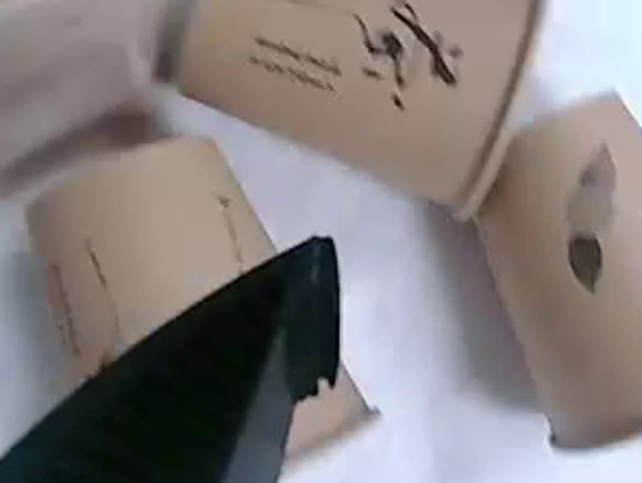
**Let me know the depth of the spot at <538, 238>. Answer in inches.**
About 10.2 inches

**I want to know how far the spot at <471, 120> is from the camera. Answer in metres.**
About 0.241 metres

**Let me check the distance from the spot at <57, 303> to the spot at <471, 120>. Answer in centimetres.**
About 10.8 centimetres

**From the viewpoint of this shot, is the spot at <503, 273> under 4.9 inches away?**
No

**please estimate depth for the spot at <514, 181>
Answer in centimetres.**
About 26.3 centimetres

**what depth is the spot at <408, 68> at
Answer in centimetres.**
About 24.2 centimetres

